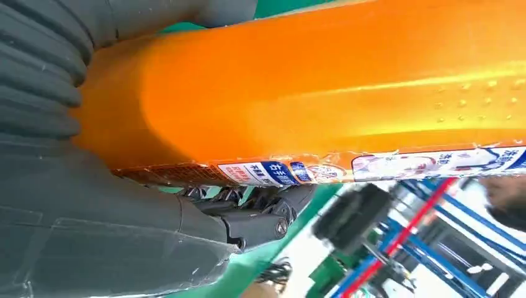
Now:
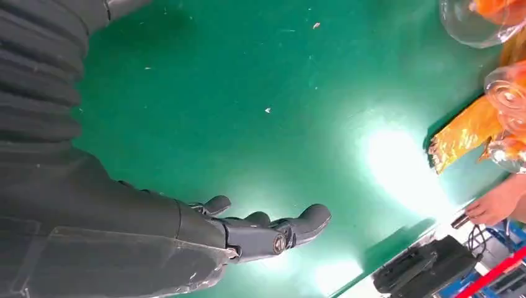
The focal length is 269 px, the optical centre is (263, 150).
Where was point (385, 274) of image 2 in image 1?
[321, 221]
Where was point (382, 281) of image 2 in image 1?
[319, 227]
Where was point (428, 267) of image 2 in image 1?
[355, 210]
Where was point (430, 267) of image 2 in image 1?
[356, 210]
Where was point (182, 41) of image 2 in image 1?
out of view
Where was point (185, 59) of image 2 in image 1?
out of view
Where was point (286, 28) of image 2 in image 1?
out of view
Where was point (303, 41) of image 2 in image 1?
out of view
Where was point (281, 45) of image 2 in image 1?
out of view
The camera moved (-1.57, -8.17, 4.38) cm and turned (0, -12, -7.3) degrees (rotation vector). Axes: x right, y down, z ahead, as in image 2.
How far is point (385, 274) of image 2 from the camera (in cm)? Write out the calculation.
Same point in image 1: (321, 221)
Lens distortion: small
Without the rotation = (321, 221) rotated by (0, 12, 7.3) degrees = (373, 237)
Shift in y = 237 - 274 = -37 px
Pixels from centre = 237 - 150 = 87 px
Depth = (focal length * move down - pixels from centre * move ahead) / shift = (269 * (-8.17) - 87 * 4.38) / (-37) = (-2197.73 - 381.06) / (-37) = -2578.79 / (-37) = 69.7 cm
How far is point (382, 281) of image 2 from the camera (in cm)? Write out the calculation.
Same point in image 1: (319, 227)
Lens distortion: small
Without the rotation = (319, 227) rotated by (0, 12, 7.3) degrees = (370, 243)
Shift in y = 243 - 281 = -38 px
Pixels from centre = 243 - 150 = 93 px
Depth = (focal length * move down - pixels from centre * move ahead) / shift = (269 * (-8.17) - 93 * 4.38) / (-38) = (-2197.73 - 407.34) / (-38) = -2605.07 / (-38) = 68.6 cm
